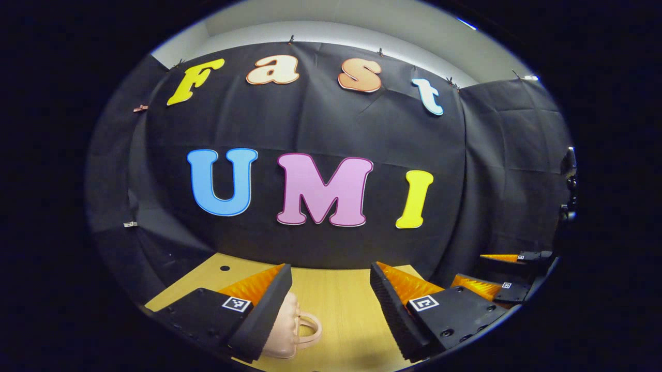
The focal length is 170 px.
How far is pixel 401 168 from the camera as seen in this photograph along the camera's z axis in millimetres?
580

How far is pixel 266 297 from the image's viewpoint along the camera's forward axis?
7.3 cm

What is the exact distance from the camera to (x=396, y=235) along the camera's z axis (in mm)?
605

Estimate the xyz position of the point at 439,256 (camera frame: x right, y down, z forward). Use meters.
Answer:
(0.534, 0.378, 0.619)

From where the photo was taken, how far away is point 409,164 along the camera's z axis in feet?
1.901

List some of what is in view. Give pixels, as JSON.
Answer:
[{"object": "pale wooden table", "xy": [341, 300]}, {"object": "loop handle", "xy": [316, 334]}]

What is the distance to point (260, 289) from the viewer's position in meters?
0.082

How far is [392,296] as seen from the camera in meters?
0.073

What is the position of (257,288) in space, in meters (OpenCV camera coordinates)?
(-0.048, 0.075, 0.082)

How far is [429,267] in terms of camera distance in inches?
24.56

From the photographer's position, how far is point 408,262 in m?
0.618
